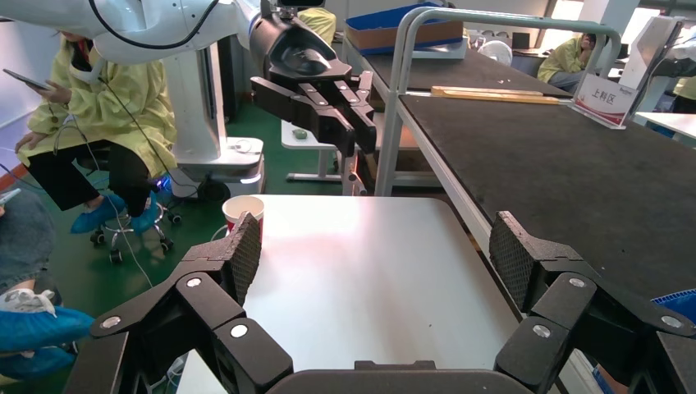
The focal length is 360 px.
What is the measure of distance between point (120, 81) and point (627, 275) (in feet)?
6.157

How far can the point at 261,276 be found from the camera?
2.375ft

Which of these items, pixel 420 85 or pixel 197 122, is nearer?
pixel 420 85

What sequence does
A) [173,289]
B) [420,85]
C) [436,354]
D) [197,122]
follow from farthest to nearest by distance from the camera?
[197,122], [420,85], [436,354], [173,289]

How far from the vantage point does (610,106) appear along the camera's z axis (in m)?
0.992

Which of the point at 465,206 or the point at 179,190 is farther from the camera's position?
the point at 179,190

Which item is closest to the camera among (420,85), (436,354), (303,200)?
(436,354)

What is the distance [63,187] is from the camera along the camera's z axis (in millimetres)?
1604

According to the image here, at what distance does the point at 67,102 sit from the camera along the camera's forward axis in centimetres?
157.6

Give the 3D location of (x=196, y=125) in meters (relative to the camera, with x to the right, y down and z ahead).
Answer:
(-0.880, -0.429, 2.038)

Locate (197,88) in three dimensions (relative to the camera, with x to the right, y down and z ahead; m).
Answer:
(-0.825, -0.608, 1.919)

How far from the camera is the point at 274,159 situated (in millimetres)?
2867

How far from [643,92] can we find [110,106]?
3496mm

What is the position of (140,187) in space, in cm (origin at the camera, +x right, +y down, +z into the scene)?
(-94.1, -6.0, 159.7)

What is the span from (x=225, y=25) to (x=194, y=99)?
1.611m

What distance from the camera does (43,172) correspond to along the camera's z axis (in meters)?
1.557

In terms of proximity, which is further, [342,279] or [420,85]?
[420,85]

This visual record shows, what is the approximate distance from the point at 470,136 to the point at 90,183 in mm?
1740

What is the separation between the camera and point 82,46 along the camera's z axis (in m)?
1.561

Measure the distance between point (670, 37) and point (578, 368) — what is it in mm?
3122

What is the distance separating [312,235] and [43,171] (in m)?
1.460

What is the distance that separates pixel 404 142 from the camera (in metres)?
1.359

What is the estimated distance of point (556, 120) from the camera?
38.05 inches
